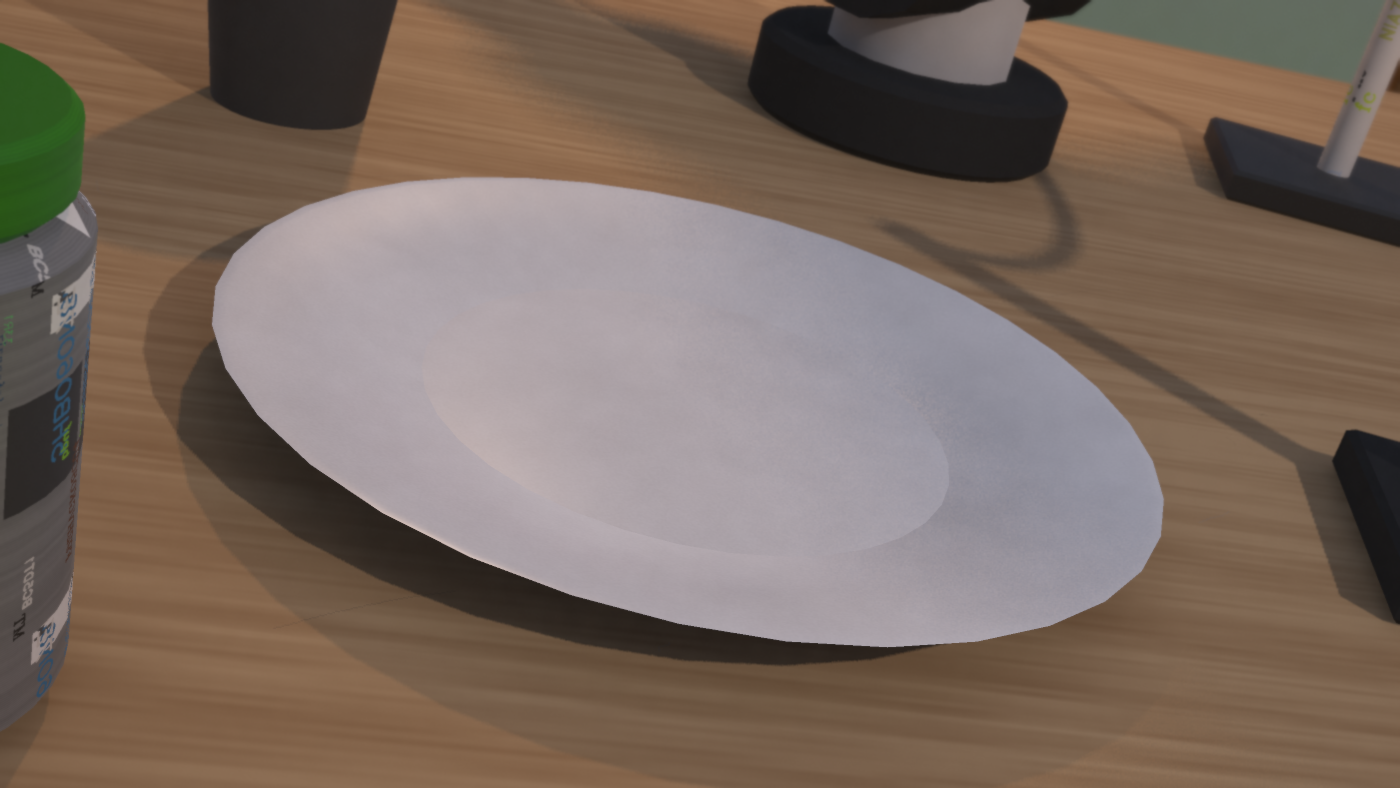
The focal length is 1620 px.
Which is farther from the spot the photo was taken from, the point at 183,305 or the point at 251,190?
point at 251,190
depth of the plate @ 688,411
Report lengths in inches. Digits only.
16.8
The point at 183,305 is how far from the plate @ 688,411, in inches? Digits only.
5.3
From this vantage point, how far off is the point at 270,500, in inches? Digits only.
13.9
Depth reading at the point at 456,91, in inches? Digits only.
25.3
